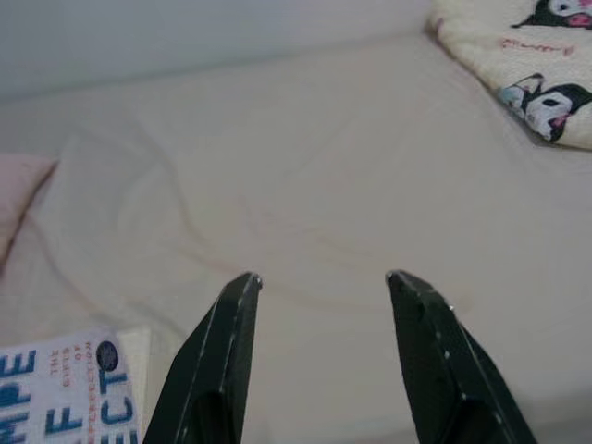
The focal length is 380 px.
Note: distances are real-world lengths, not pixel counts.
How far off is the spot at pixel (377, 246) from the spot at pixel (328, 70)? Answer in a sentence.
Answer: The segment joining the spot at pixel (328, 70) and the spot at pixel (377, 246) has a length of 49.9 centimetres.
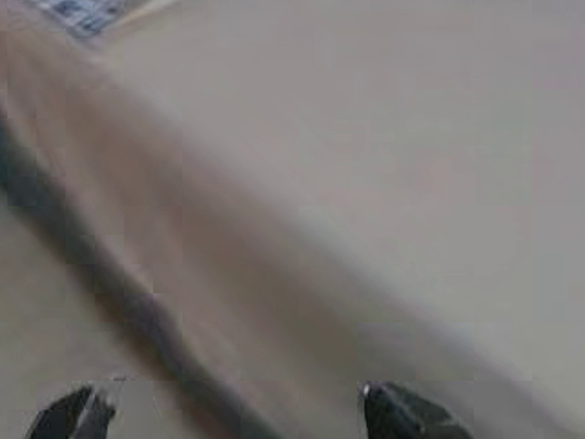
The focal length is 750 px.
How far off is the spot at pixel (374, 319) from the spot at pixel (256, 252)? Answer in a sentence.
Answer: The segment joining the spot at pixel (256, 252) and the spot at pixel (374, 319) has a length of 11.1 centimetres.
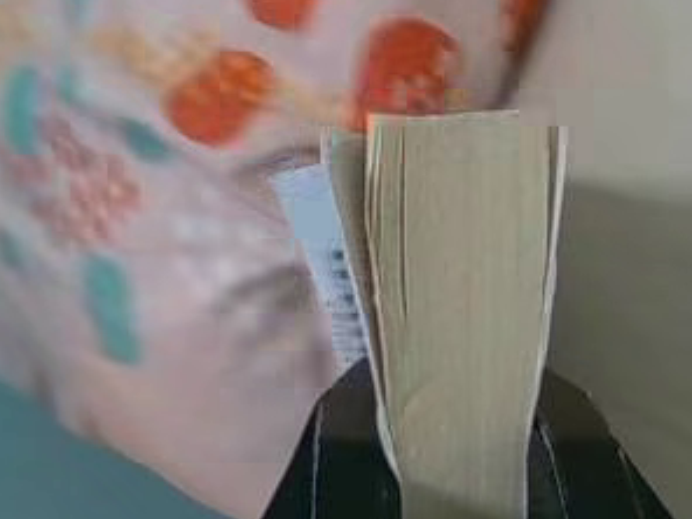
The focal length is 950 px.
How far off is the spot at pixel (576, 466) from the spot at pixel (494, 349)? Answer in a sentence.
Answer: The segment joining the spot at pixel (494, 349) and the spot at pixel (576, 466) has a length of 1.2 centimetres.
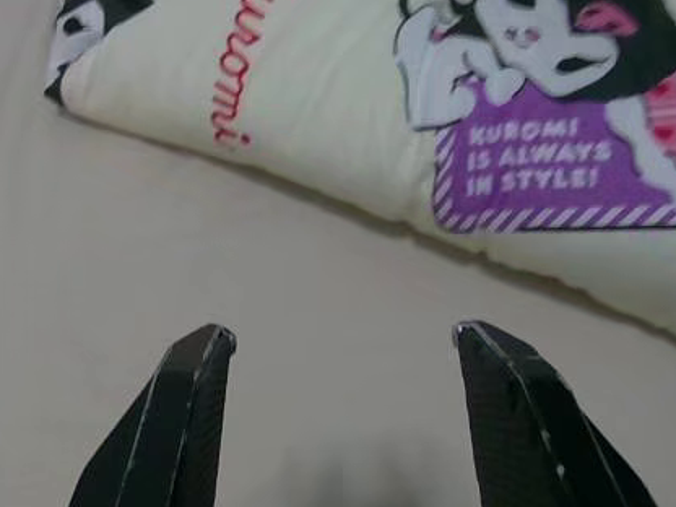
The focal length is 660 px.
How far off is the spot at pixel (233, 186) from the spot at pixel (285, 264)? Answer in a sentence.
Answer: The segment joining the spot at pixel (285, 264) and the spot at pixel (233, 186) has a length of 7.6 centimetres.
